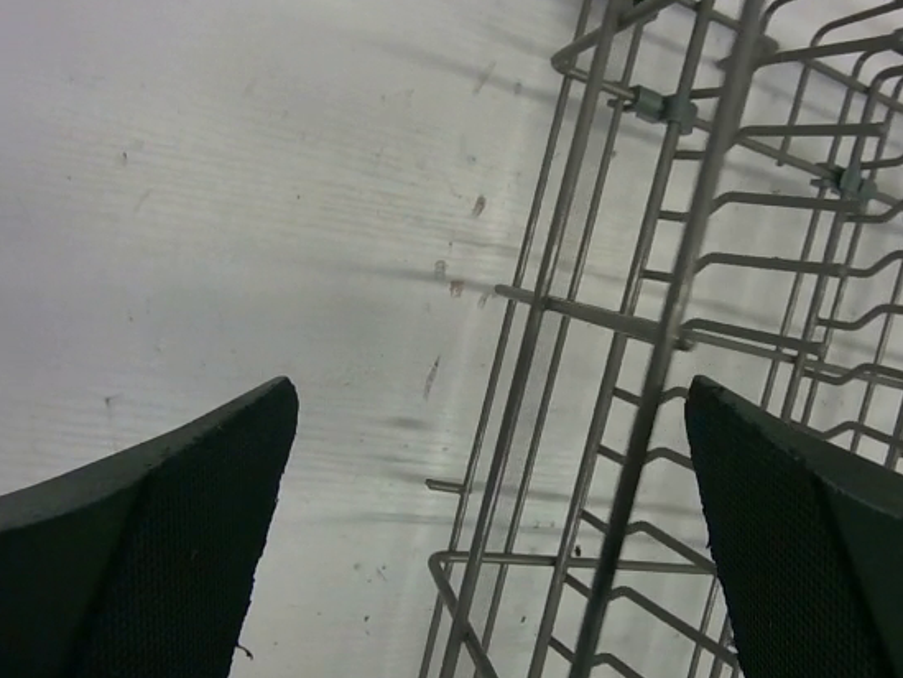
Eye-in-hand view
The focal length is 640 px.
How much approach distance remains between the fingertips and the dish rack at [831, 252]?
Answer: Approximately 16.3 cm
I need to center on the dish rack at [831, 252]. Shift left or right?
Answer: Right
